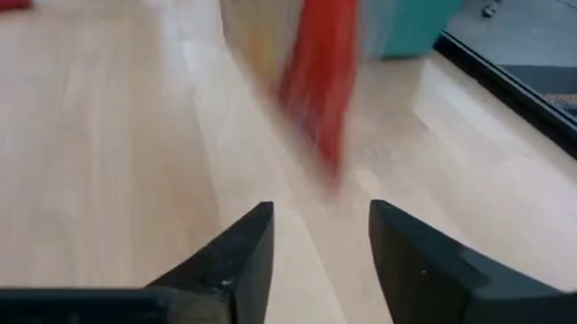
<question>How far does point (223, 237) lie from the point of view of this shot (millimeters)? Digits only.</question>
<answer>78</answer>
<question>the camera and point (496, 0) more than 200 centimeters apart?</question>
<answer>Yes</answer>
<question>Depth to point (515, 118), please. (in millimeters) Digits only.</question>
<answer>339</answer>
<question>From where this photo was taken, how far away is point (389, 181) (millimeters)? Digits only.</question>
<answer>246</answer>
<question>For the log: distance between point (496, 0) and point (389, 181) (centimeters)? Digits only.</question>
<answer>422.3</answer>
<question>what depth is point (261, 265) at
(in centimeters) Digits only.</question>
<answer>8.0</answer>
